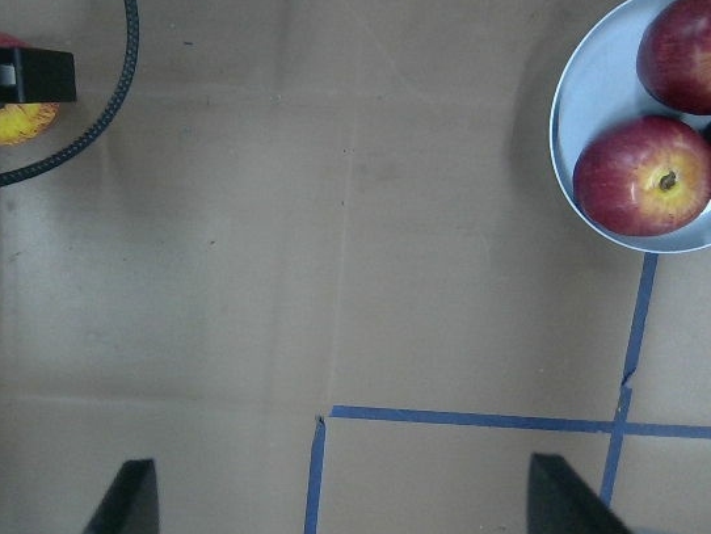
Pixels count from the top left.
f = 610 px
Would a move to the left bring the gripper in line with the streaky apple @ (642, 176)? No
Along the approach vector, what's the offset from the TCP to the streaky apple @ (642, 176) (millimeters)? 228mm forward.
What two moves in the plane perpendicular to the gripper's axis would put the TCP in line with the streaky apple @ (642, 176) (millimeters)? 202mm right, 83mm up.
